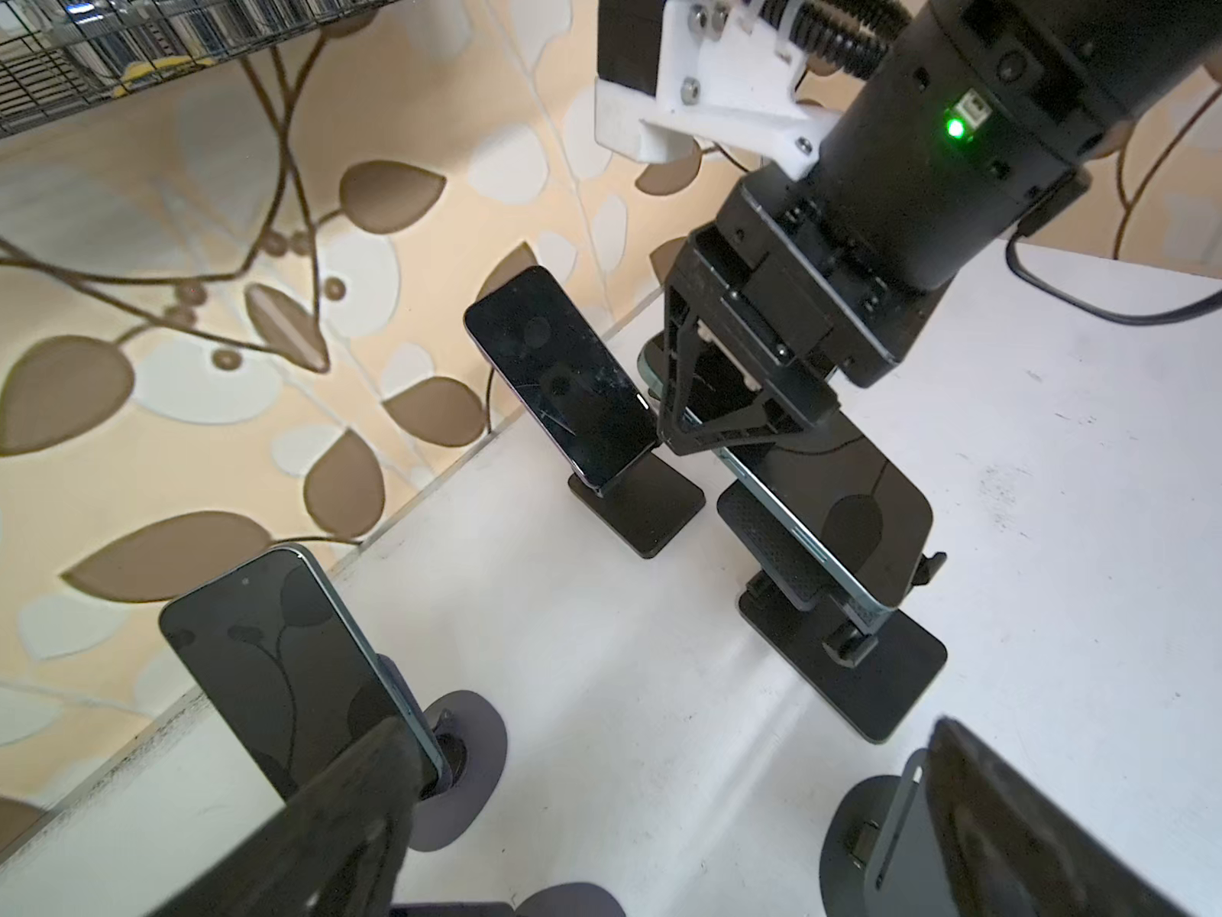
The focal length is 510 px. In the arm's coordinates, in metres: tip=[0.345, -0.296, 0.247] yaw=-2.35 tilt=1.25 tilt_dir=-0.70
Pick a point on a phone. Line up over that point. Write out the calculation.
Phone: at (837, 509)
Where the gripper would land: (776, 904)
Gap right in the picture ≈ 0.054 m
Gap up in the picture ≈ 0.106 m
Picture right, in the arm's axes = (cos(yaw), sin(yaw)) = (cos(-2.35), sin(-2.35)) = (-0.703, -0.711)
Picture up, in the arm's axes = (-sin(yaw), cos(yaw)) = (0.711, -0.703)
Move = gap right × picture right + gap up × picture up = 0.054 × (-0.703, -0.711) + 0.106 × (0.711, -0.703) = (0.037, -0.113) m
Goal = tip + move = (0.345, -0.296) + (0.037, -0.113) = (0.382, -0.409) m
Distance to move = √(0.037² + (-0.113)²) = 0.119 m
Lined up already (within 0.02 m)? 0.119 ≥ 0.02, so no
